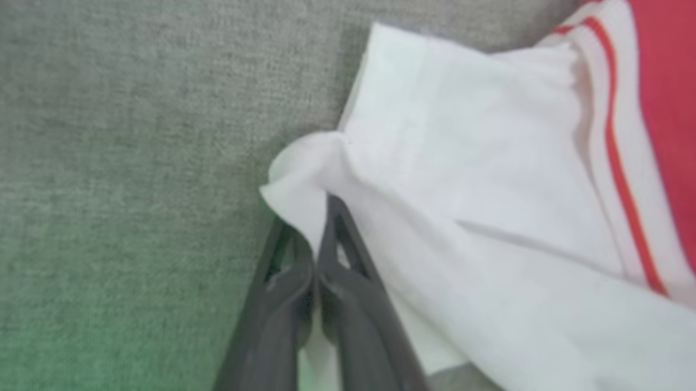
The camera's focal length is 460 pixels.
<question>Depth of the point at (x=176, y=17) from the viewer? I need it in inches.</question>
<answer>3.4 inches</answer>
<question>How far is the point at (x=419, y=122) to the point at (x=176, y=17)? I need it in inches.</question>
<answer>2.1 inches</answer>
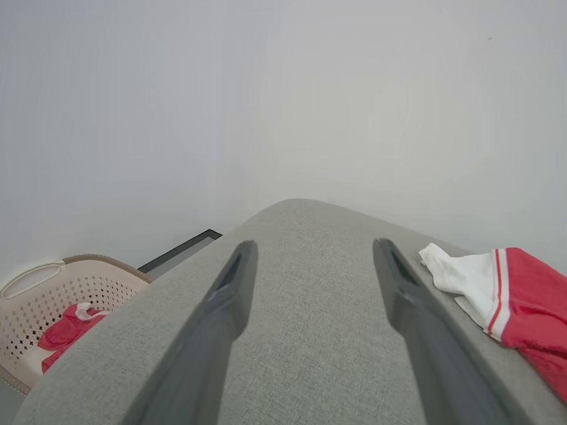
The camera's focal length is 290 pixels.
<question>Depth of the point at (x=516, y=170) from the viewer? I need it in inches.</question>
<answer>19.9 inches</answer>
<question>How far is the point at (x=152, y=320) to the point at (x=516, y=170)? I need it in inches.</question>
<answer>24.9 inches</answer>
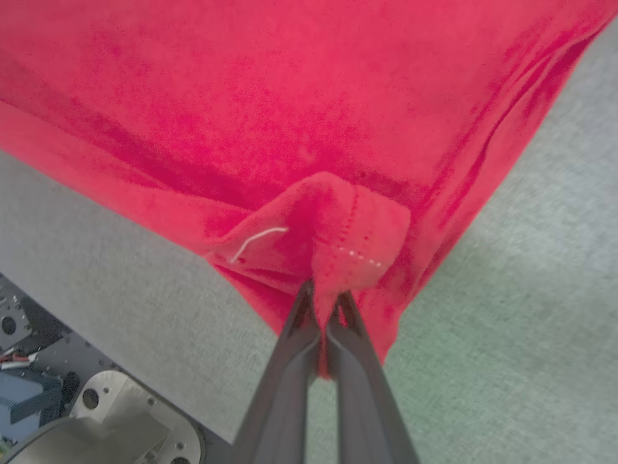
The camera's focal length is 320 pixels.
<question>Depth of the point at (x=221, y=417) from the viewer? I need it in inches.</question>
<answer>6.3 inches</answer>
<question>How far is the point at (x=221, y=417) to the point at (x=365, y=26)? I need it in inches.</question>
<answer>7.4 inches</answer>
